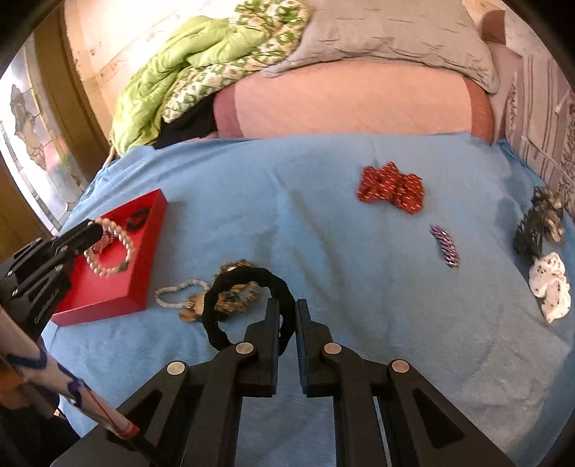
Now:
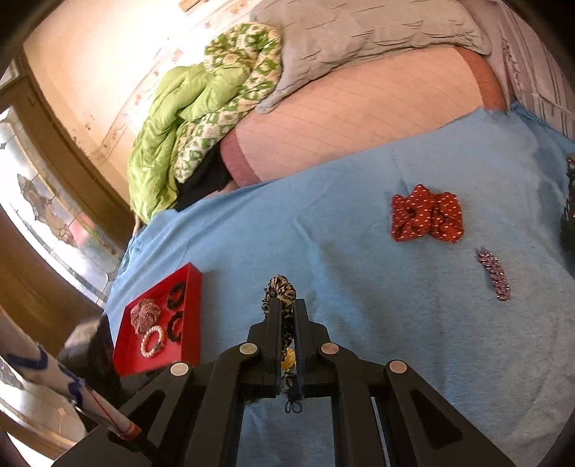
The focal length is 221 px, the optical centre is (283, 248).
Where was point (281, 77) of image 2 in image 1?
[295, 50]
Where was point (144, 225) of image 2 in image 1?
[117, 158]
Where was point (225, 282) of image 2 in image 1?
[190, 211]
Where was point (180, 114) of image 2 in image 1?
[188, 58]
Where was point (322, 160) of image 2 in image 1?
[306, 132]
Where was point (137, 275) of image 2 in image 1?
[99, 201]
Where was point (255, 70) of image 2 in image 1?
[274, 38]
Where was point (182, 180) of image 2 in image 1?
[168, 120]
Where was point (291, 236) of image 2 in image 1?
[263, 182]
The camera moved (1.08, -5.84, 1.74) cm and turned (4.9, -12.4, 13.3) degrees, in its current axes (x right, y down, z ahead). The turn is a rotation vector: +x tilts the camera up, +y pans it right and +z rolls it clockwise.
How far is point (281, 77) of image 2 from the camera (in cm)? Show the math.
Same point in image 1: (295, 50)
Lens distortion: too large to triangulate
Depth ≈ 40.7 cm
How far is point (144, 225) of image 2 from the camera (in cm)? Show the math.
Same point in image 1: (117, 158)
Lens distortion: too large to triangulate
Depth ≈ 81.2 cm
